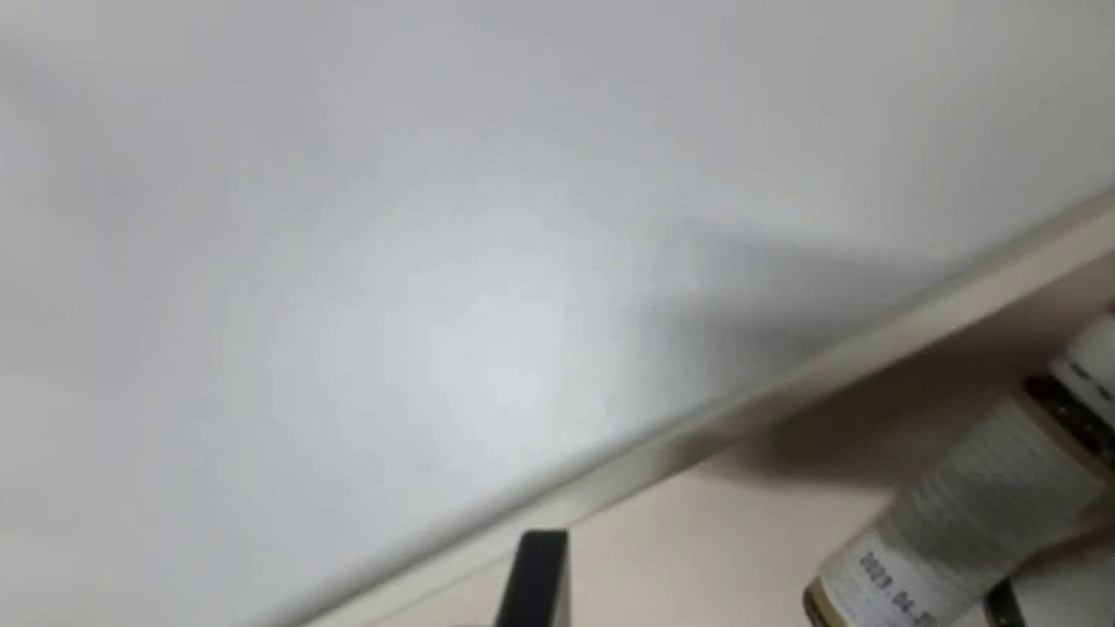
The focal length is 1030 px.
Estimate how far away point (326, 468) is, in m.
0.23
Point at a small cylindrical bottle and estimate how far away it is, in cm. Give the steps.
Position in the image: (975, 529)
Edge pixels: (965, 433), (1061, 539)
Size in pixels = √((1061 − 965)² + (539 − 433)²) = 143 px
Physical size ≈ 2.6 cm
Depth = focal length × physical size ÷ size in pixels = 1030 × 2.6 ÷ 143 = 18.7 cm
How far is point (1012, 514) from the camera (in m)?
0.18
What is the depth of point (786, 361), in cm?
20.7
